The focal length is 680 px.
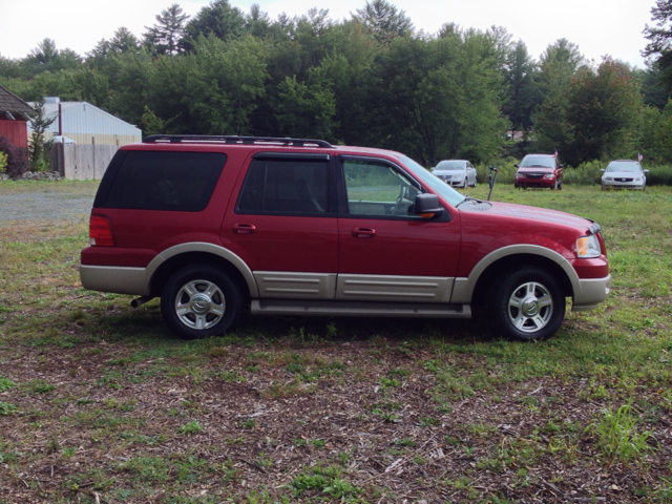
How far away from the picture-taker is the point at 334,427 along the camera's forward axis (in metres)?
4.36

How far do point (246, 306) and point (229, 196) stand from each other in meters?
1.11

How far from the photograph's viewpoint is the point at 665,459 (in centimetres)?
390

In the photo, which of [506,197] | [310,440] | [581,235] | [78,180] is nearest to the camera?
[310,440]

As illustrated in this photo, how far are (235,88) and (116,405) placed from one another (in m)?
55.6

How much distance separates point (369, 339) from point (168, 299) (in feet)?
6.25

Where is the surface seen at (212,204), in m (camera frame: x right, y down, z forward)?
(-1.14, -0.44, 6.27)

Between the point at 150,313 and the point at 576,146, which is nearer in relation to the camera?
the point at 150,313

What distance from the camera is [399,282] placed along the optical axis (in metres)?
6.19

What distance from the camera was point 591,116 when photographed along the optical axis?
48.2 m

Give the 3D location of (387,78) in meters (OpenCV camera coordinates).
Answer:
(4.33, -14.48, 56.72)

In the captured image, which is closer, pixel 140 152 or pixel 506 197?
pixel 140 152

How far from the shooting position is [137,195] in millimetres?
6336

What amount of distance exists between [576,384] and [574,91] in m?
48.1

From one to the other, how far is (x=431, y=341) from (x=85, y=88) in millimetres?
77196

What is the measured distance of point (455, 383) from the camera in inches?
201

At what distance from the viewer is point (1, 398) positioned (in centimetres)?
489

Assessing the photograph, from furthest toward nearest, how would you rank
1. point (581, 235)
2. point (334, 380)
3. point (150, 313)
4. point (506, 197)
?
1. point (506, 197)
2. point (150, 313)
3. point (581, 235)
4. point (334, 380)

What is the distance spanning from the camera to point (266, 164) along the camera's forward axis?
20.9 feet

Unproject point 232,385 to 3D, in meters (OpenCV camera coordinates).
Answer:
(-0.78, 1.01, 5.12)

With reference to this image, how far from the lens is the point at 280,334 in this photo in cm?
665

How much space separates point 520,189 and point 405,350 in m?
26.1

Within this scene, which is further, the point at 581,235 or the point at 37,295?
the point at 37,295
